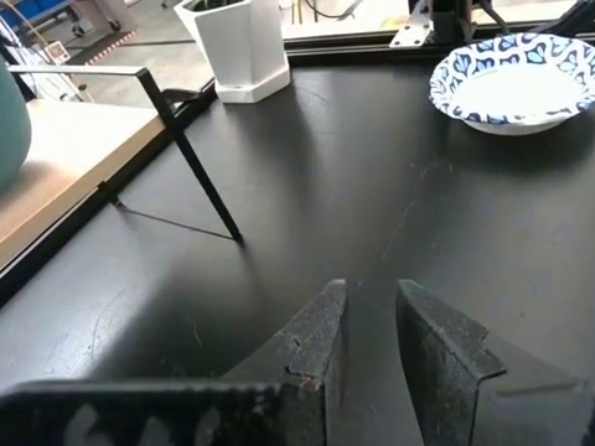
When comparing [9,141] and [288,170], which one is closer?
[9,141]

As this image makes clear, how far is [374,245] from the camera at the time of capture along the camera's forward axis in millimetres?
362

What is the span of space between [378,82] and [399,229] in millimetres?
294

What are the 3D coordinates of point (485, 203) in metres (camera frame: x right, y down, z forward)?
(0.174, -0.018, 0.357)

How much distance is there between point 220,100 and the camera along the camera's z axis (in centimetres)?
67.9

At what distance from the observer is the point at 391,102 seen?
1.730 ft

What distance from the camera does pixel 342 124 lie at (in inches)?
20.52

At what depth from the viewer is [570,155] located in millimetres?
367

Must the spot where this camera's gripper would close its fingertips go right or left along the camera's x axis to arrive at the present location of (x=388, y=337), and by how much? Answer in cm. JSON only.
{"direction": "right", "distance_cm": 4.8}

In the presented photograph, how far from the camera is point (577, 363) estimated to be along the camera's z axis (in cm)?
24.1

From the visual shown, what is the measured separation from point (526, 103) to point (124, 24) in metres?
5.544

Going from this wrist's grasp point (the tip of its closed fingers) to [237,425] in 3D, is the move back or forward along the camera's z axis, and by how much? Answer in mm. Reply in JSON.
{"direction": "back", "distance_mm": 71}

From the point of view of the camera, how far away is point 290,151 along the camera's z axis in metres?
0.511

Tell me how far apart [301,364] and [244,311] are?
30.1 cm

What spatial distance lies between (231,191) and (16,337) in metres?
0.258

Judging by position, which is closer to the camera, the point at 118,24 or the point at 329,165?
the point at 329,165

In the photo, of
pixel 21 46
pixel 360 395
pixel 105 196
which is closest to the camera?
pixel 360 395

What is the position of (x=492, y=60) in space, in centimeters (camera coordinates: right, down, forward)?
(24.6, -20.5, 48.3)

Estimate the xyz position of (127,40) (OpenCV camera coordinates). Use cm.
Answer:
(-185.0, -200.1, 458.2)

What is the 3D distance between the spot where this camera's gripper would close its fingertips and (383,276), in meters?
0.234

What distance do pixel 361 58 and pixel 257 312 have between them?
0.462 metres

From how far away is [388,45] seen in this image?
621 millimetres

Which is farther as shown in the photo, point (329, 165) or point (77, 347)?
point (329, 165)

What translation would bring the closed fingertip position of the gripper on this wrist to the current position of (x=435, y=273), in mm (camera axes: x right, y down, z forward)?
(94, 21, 214)

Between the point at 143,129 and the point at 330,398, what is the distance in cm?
30.3

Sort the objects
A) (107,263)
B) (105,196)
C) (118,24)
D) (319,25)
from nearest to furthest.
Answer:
(107,263) → (105,196) → (319,25) → (118,24)

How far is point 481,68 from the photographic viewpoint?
483 millimetres
